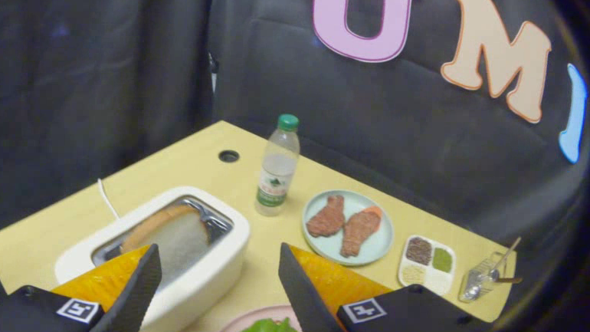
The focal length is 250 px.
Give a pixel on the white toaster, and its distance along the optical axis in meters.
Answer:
(193,294), 0.192 meters

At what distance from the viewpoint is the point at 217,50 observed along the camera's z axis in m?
0.715

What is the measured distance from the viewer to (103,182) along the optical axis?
0.457 meters

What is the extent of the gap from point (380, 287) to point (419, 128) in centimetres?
61.6

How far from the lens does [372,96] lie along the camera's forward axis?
634 millimetres

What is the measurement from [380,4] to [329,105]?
1.190ft

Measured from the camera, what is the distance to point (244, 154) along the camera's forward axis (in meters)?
0.646

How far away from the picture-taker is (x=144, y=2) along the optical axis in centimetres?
45.7

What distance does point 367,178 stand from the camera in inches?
30.00

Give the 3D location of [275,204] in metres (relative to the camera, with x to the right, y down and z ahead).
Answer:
(-0.035, 0.084, 0.477)

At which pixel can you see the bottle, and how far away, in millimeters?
(277, 167), 425 millimeters

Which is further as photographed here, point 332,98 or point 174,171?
point 332,98

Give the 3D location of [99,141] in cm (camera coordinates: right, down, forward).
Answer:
(-54.5, -7.4, 54.9)

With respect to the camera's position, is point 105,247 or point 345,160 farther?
point 345,160

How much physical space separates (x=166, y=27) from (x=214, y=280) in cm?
74.6

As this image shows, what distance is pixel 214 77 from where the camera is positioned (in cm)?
77.3

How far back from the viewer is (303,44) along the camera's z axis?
635mm

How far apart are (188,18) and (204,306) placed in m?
0.818

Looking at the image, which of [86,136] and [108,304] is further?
[86,136]
